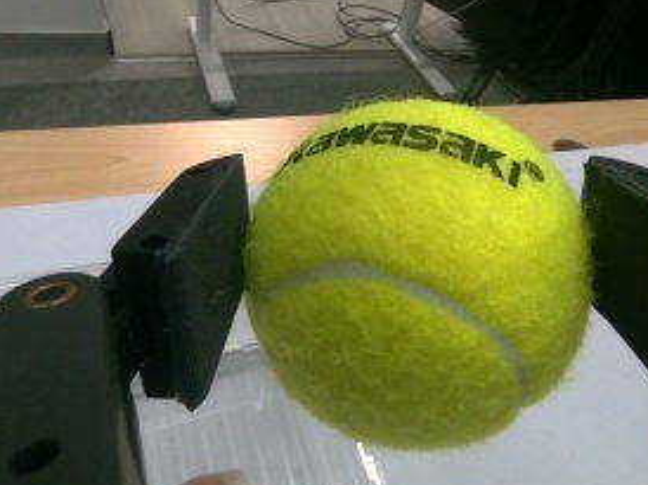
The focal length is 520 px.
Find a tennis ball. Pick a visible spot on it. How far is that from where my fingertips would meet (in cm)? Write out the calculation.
Where the fingertips would meet: at (403, 214), depth ≈ 10.8 cm
Tennis ball: at (417, 247), depth ≈ 6.6 cm
Ahead = object depth − fingertip depth = 6.6 − 10.8 = -4.2 cm
Right of the fingertips ≈ 0.0 cm
Down from the fingertips ≈ 0.6 cm
Straight-line distance = √(ahead² + right² + down²) = √((-4.2)² + 0.0² + 0.6²) = 4.2 cm
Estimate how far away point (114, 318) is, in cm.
7.1
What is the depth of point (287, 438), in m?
0.233
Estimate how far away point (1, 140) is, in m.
0.350
